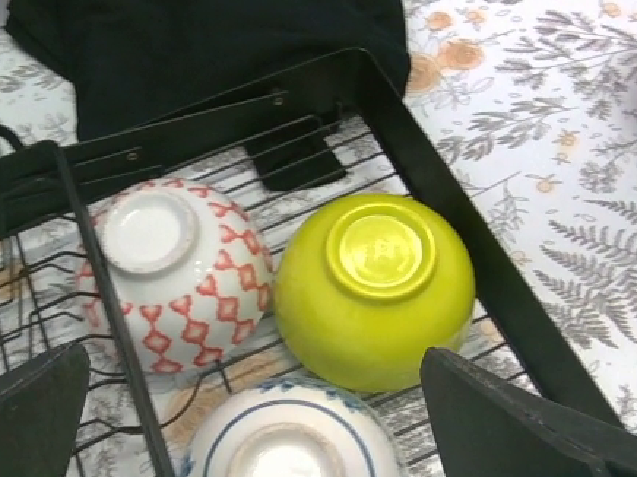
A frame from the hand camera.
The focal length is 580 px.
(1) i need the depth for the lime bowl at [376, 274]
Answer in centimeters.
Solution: 26.6 centimeters.
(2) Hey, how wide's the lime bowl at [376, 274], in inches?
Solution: 4.0 inches.
